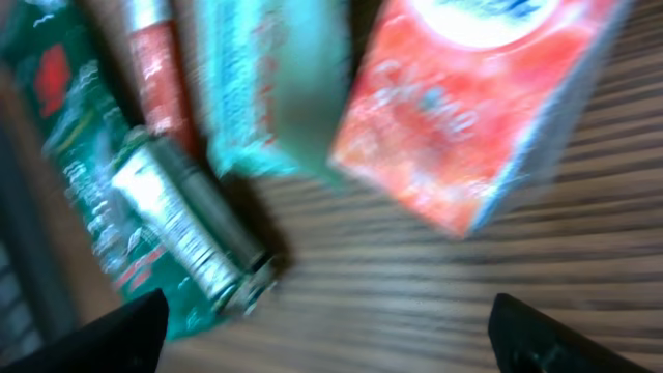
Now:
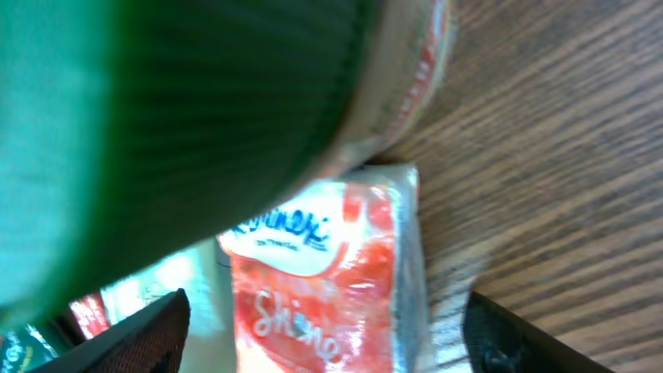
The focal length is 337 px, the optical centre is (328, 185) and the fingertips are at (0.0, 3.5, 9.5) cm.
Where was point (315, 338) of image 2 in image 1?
[448, 111]
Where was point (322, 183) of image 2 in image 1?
out of view
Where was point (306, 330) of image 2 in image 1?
[438, 103]
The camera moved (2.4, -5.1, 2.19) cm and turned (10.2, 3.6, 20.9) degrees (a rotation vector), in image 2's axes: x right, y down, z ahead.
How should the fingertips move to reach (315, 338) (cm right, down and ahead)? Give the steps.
Match in image 1: (448, 111)
Lens distortion: small
With the camera's turn undone = (448, 111) rotated by (-10.2, -3.6, -20.9) degrees = (400, 140)
Disparity in y = 140 - 338 = -198 px
Pixels from centre = 140 - 185 = -45 px
Depth = (focal length × move down - pixels from centre × move ahead) / disparity = (337 × (-5.1) - (-45) × 2.19) / (-198) = (-1718.7 - (-98.55)) / (-198) = -1620.15 / (-198) = 8.2 cm
Right of the camera = (x - centre x) × depth / focal length = (315 - 328) × 8.2 / 337 = -0.3 cm
Down from the camera = (y - centre y) × depth / focal length = (338 - 185) × 8.2 / 337 = 3.7 cm
From the fingertips = (right, down, depth) - fingertips = (-0.3, 3.7, 8.2) - (0.0, 3.5, 9.5) = (-0.3, 0.2, -1.3) cm
Between the fingers? yes
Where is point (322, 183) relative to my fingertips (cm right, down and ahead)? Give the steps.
Match in image 1: out of view, so can't triangulate
Estimated depth ≈ 8.0 cm
Right of the camera = (x - centre x) × depth / focal length = (322 - 328) × 8.0 / 337 = -0.1 cm
Down from the camera = (y - centre y) × depth / focal length = (183 - 185) × 8.0 / 337 = 0.0 cm
From the fingertips = (right, down, depth) - fingertips = (-0.1, 0.0, 8.0) - (0.0, 3.5, 9.5) = (-0.1, -3.5, -1.5) cm
Between the fingers? no
